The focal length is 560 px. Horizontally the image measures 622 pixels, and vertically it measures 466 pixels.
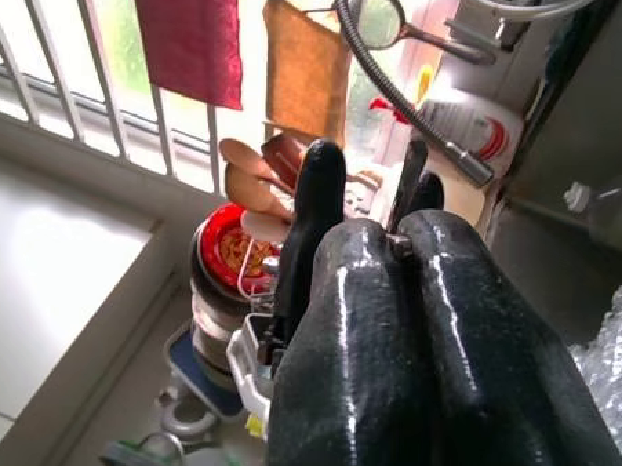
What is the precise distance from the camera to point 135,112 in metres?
1.092

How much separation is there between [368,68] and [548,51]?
0.620 feet

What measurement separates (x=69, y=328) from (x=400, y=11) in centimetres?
81.0

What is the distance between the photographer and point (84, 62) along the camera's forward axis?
1.028m

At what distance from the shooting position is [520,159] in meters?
0.632

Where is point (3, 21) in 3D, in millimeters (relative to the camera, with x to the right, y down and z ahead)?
(-545, -375, 1032)

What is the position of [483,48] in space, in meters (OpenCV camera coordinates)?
(0.195, -0.207, 0.623)

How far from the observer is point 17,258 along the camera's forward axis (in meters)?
1.114

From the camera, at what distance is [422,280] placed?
0.072 m

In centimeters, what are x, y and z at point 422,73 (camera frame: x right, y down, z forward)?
(14.4, -20.4, 71.2)

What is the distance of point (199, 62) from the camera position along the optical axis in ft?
2.700

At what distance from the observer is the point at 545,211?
2.173 ft

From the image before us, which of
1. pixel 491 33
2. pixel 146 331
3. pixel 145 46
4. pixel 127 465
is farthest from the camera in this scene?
pixel 146 331

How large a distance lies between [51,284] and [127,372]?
30.2cm

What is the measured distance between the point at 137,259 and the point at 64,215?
182mm

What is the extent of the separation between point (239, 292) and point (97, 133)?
1.551 feet

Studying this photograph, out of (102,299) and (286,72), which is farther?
(102,299)

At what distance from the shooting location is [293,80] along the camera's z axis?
31.04 inches

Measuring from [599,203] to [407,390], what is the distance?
585 mm

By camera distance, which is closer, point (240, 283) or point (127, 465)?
point (127, 465)

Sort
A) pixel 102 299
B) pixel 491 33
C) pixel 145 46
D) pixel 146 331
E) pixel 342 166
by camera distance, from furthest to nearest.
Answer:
pixel 146 331 → pixel 102 299 → pixel 145 46 → pixel 491 33 → pixel 342 166

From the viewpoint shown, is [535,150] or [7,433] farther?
[7,433]

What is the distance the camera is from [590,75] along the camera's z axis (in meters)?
0.524
